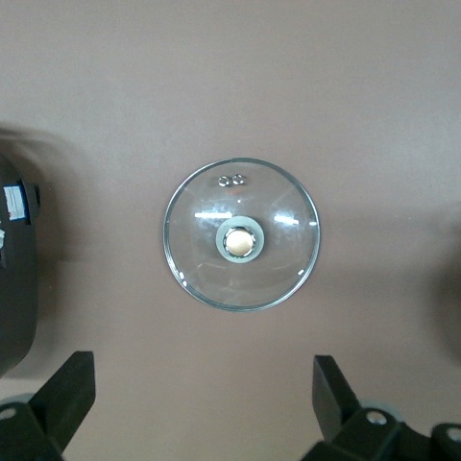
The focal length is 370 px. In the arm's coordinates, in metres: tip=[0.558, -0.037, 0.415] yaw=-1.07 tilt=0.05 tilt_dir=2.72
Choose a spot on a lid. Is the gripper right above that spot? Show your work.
Lid: at (242, 234)
Spot straight below the gripper: (231, 247)
Error right in the picture ~ 0.016 m
Error up in the picture ~ 0.019 m
Picture right, in the arm's axes = (cos(yaw), sin(yaw)) = (cos(-1.07), sin(-1.07)) = (0.480, -0.877)
Picture up, in the arm's axes = (-sin(yaw), cos(yaw)) = (0.877, 0.480)
Move = error right * picture right + error up * picture up = 0.016 * (0.480, -0.877) + 0.019 * (0.877, 0.480) = (0.024, -0.005) m
Target = tip + move = (0.558, -0.037) + (0.024, -0.005) = (0.582, -0.042) m
Length of the move = sqrt(0.024**2 + (-0.005)**2) = 0.025 m
Lined up (within 0.02 m)? 0.025 >= 0.02, so no
